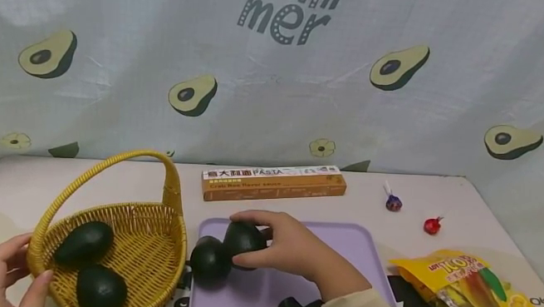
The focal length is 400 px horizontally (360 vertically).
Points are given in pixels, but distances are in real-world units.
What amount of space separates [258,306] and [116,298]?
0.649 feet

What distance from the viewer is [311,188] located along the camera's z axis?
0.77 meters

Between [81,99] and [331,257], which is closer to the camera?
[331,257]

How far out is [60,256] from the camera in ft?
1.81

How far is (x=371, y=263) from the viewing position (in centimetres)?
66.0

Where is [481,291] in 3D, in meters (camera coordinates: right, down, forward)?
(0.293, 0.216, 0.589)

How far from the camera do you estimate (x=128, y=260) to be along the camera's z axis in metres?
0.59

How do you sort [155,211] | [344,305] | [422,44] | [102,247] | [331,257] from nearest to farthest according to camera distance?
1. [344,305]
2. [331,257]
3. [102,247]
4. [155,211]
5. [422,44]

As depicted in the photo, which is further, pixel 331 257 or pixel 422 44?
pixel 422 44

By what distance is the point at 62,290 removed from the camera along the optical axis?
21.08 inches

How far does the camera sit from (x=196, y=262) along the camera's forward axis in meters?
0.57

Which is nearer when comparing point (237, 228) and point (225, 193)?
point (237, 228)

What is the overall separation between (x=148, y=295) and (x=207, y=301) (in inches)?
3.45

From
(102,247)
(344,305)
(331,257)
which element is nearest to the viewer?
(344,305)

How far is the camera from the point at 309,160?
0.86 m

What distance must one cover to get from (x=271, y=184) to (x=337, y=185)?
0.13 meters

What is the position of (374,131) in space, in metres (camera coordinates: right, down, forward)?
(0.203, -0.048, 0.826)

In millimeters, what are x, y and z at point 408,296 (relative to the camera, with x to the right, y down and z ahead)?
(204, 238, 615)

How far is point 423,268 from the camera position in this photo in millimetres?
620

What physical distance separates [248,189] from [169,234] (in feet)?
0.56

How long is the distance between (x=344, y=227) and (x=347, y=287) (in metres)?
0.24

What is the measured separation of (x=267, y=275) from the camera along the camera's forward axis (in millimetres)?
611

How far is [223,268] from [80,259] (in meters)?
0.21
